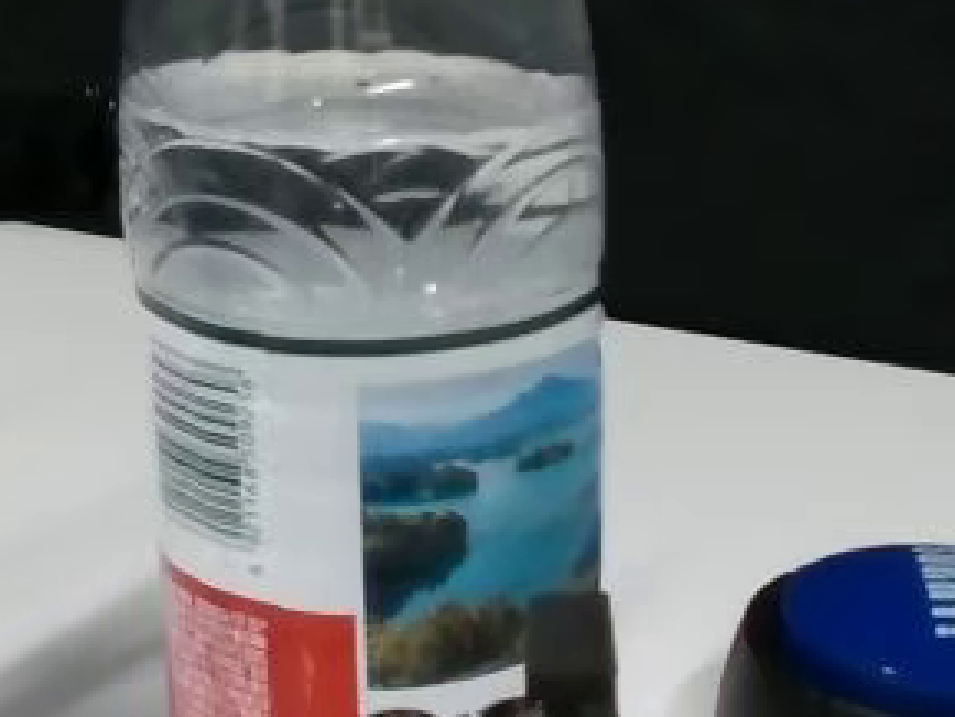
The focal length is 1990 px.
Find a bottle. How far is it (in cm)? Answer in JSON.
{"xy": [361, 107], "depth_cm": 23.5}
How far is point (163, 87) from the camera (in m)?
0.242
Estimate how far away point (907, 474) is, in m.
0.549
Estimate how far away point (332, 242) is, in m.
0.237
